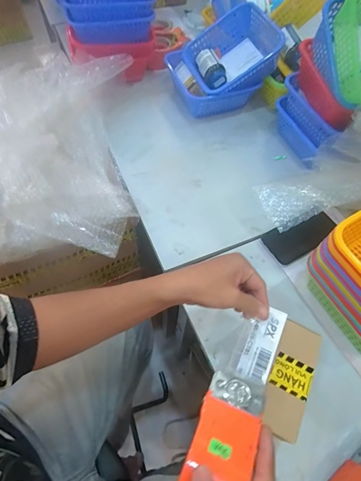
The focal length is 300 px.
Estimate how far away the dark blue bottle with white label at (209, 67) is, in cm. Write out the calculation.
Opposite edges: (201, 50), (221, 86)
Real size ≈ 11.5 cm
Size in the image = sqrt((221 - 201)^2 + (86 - 50)^2) = 41 px
Distance = focal length * real size / size in the image = 300 * 11.5 / 41 = 84.1 cm
